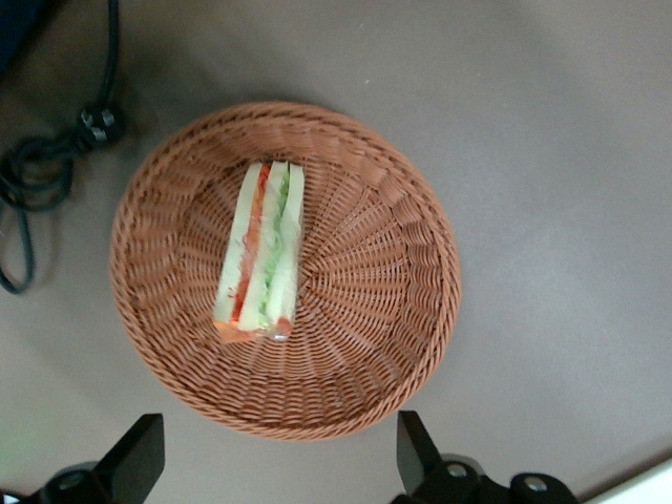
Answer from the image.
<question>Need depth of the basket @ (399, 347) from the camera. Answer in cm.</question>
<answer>about 37.1 cm</answer>
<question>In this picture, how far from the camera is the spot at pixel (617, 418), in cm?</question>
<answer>about 40.0 cm</answer>
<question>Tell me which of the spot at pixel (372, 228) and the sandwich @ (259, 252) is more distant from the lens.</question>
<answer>the spot at pixel (372, 228)</answer>
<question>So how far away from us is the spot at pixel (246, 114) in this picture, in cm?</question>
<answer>about 30.3 cm</answer>
